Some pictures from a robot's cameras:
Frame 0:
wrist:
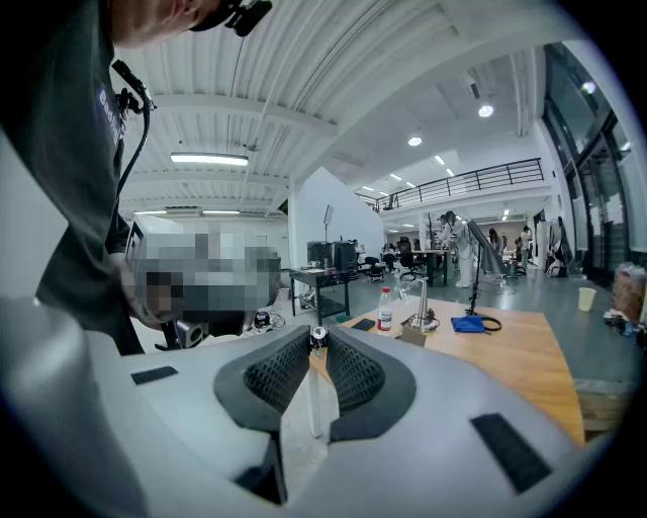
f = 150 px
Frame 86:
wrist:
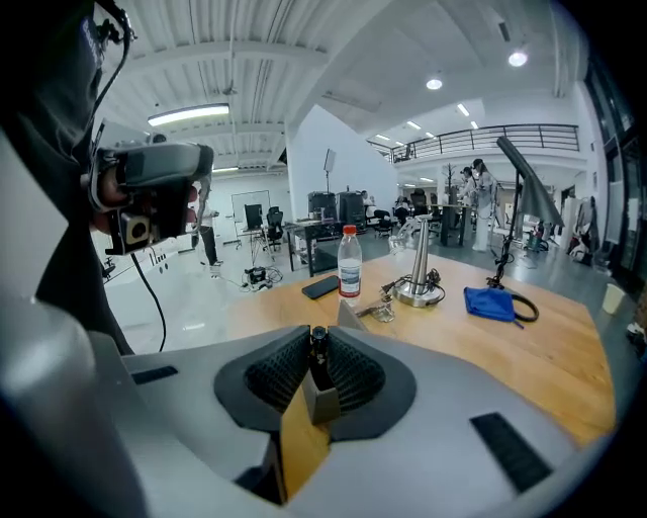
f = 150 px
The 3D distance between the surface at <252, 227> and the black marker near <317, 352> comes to 2.7 metres.
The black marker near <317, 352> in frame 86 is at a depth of 0.1 metres.
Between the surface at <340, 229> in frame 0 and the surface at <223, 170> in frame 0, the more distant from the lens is the surface at <340, 229> in frame 0.
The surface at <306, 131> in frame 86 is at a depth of 2.2 metres.
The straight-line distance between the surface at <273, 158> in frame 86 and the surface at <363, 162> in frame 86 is 2.0 metres.
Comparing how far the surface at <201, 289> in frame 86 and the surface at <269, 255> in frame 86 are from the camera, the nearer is the surface at <201, 289> in frame 86.
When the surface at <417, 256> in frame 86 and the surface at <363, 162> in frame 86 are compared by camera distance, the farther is the surface at <363, 162> in frame 86.
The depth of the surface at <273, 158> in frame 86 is 3.1 metres.
